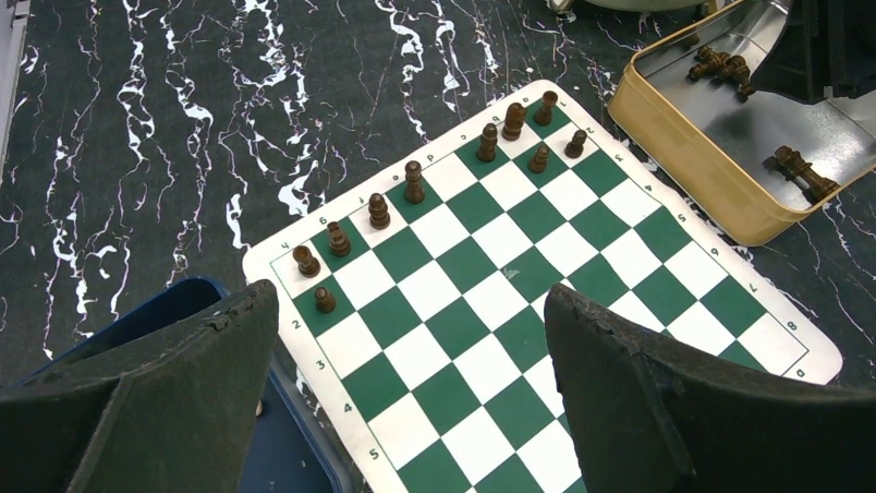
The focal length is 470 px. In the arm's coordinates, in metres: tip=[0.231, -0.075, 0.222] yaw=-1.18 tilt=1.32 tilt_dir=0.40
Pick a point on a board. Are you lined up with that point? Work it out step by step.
Board: pixel (495, 300)
Going straight down, the gripper lands at: (414, 384)
Offset right in the picture ~ 0.063 m
Offset up in the picture ~ 0.063 m
Picture right, in the arm's axes = (cos(yaw), sin(yaw)) = (cos(-1.18), sin(-1.18)) = (0.381, -0.925)
Picture up, in the arm's axes = (-sin(yaw), cos(yaw)) = (0.925, 0.381)
Move = offset right * picture right + offset up * picture up = 0.063 * (0.381, -0.925) + 0.063 * (0.925, 0.381) = (0.082, -0.034) m
Goal = tip + move = (0.231, -0.075) + (0.082, -0.034) = (0.313, -0.109) m
Distance to move = sqrt(0.082**2 + (-0.034)**2) = 0.089 m
Lined up (within 0.02 m)? 0.089 >= 0.02, so no
